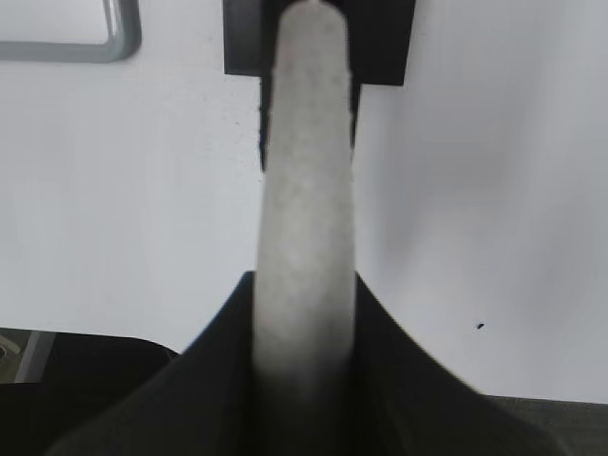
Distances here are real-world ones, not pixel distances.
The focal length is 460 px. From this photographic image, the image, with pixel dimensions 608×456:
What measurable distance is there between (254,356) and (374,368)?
0.02 m

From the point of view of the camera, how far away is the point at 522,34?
19.7 cm

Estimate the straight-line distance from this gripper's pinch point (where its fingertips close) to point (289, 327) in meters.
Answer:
0.04

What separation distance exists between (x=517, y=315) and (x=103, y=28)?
0.26 m

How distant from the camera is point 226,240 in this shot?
0.25 m

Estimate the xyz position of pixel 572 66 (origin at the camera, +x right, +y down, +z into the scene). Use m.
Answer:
(0.115, -0.062, 0.202)

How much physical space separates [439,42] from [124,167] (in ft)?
0.52

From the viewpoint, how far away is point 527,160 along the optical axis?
223mm

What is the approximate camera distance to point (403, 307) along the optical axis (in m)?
0.27

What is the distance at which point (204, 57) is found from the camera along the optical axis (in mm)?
204

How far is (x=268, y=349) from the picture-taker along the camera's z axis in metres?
0.09

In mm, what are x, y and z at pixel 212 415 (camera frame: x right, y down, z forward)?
(-13, 28, 63)

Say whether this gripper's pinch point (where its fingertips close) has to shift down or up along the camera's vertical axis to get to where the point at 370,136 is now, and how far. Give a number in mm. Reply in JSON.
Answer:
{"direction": "up", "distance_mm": 60}

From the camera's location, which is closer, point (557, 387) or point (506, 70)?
point (506, 70)

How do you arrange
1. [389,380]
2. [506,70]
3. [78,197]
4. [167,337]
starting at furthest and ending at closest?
[167,337], [78,197], [506,70], [389,380]

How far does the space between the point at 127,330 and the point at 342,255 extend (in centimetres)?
23.1

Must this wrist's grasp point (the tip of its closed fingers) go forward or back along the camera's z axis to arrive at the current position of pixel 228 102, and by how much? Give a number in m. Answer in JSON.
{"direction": "forward", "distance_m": 0.092}

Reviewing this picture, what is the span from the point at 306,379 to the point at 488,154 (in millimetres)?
173

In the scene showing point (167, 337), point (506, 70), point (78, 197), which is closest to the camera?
point (506, 70)

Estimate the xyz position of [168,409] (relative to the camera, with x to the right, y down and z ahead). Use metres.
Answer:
(-0.019, 0.027, 0.065)

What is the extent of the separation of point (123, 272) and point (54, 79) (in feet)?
0.35

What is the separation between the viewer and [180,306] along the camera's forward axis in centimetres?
27.1

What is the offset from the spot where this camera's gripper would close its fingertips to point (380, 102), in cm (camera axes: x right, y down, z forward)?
(3.5, -7.5, 9.1)

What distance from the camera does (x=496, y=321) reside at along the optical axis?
27.0cm

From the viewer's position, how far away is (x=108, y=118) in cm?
21.9

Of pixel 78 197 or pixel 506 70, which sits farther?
pixel 78 197

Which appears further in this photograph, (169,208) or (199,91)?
(169,208)
